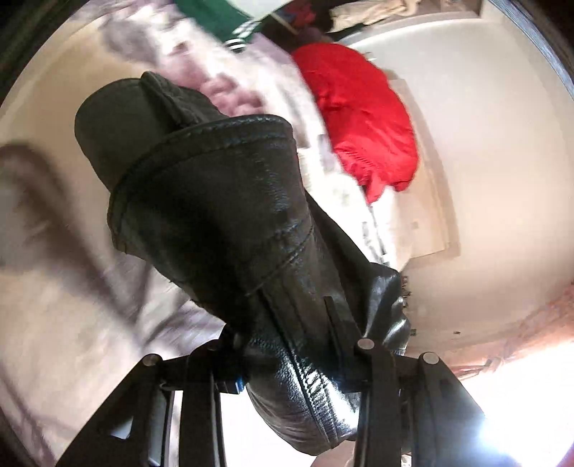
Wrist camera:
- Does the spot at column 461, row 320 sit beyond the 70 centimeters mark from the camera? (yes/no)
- yes
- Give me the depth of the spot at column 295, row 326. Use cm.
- 8.3 centimeters
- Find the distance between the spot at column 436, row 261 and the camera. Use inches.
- 47.5 inches
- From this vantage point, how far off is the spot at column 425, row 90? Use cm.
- 94.9 centimeters
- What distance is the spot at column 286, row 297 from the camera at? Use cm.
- 8.6 centimeters
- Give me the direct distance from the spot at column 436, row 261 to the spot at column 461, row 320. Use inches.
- 22.1 inches
